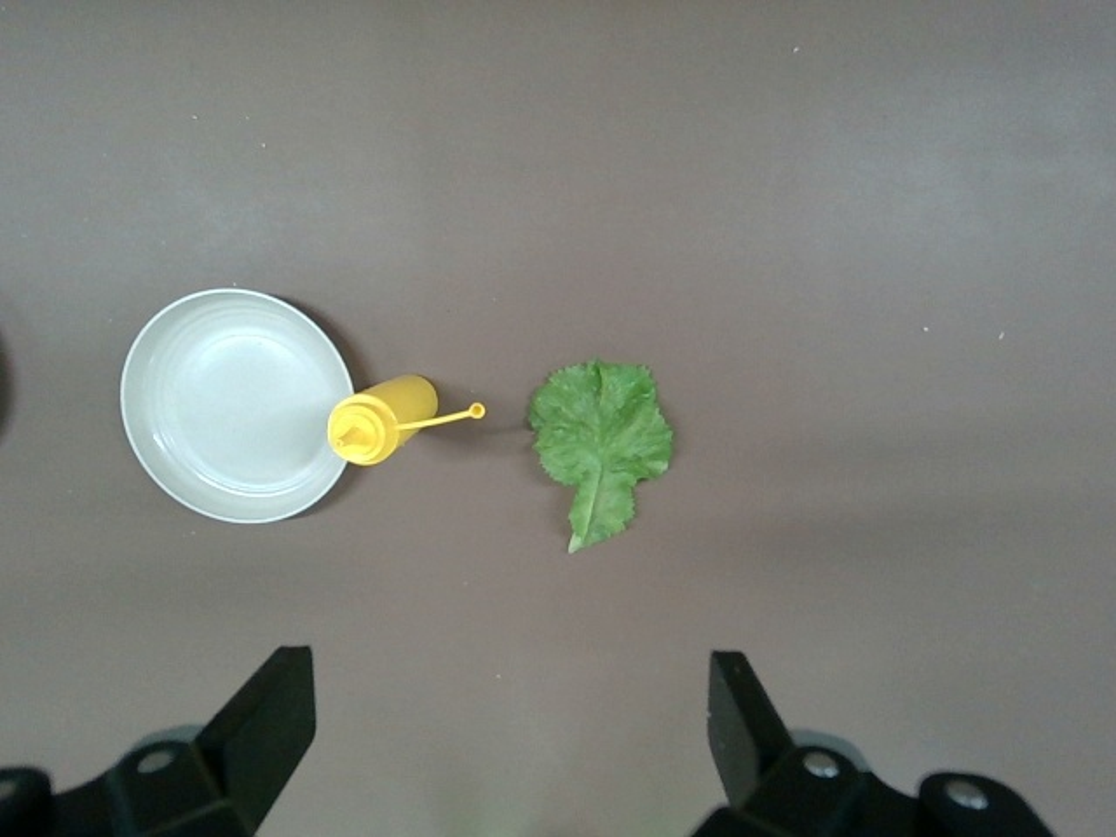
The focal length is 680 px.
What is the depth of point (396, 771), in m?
0.649
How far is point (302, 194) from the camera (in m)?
0.552
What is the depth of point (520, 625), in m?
0.619
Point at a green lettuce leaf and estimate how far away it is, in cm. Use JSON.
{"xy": [602, 431], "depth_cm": 56.9}
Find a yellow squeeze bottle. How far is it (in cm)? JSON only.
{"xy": [381, 417], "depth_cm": 43.0}
